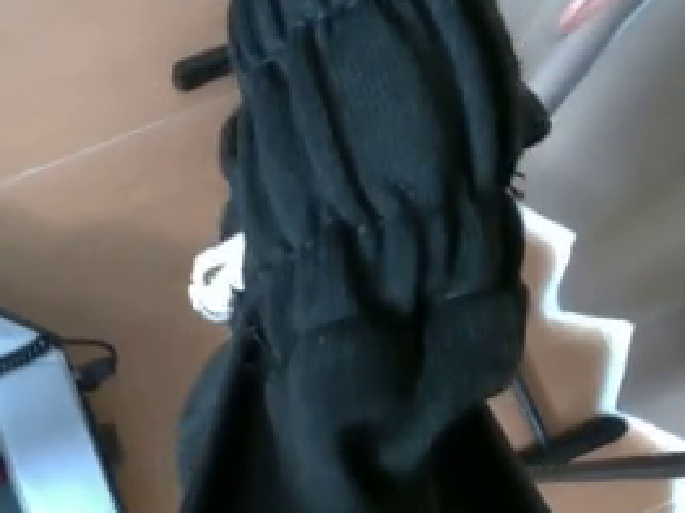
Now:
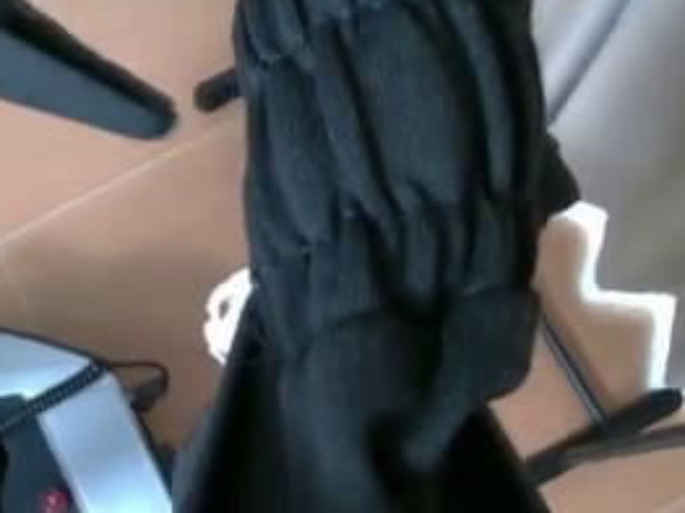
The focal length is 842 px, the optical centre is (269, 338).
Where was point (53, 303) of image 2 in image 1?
[8, 269]
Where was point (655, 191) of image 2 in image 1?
[625, 220]
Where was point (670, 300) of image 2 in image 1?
[628, 328]
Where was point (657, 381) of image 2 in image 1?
[608, 405]
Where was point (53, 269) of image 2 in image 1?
[11, 234]
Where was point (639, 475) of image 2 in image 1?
[577, 498]
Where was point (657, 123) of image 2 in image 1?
[632, 154]
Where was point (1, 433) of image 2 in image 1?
out of view
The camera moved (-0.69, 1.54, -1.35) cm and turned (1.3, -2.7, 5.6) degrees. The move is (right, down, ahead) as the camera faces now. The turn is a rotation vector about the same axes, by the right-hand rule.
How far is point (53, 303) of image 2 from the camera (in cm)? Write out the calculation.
Same point in image 1: (8, 269)
Lens distortion: small
With the camera's turn undone = (8, 269) rotated by (-1.3, 2.7, -5.6) degrees = (47, 312)
Disparity in y = 312 − 303 = 9 px, too small to triangulate
Depth by eye ≈ 127.2 cm
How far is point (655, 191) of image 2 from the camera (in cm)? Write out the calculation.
Same point in image 1: (625, 220)
Lens distortion: small
With the camera's turn undone = (625, 220) rotated by (-1.3, 2.7, -5.6) degrees = (659, 200)
Disparity in y = 200 − 191 = 9 px, too small to triangulate
Depth by eye ≈ 110.8 cm
